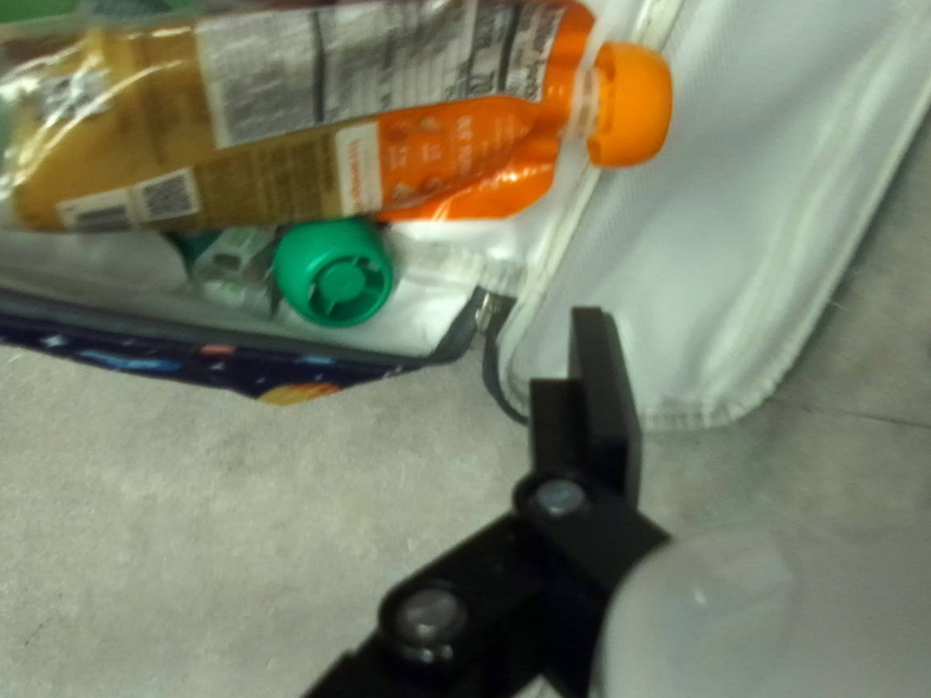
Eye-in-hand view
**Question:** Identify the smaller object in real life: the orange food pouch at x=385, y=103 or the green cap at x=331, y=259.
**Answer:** the green cap

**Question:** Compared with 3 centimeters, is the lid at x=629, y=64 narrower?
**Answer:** yes

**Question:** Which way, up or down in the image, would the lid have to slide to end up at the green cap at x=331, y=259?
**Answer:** down

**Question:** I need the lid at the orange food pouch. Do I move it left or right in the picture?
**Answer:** left

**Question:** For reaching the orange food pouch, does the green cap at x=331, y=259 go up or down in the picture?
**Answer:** up

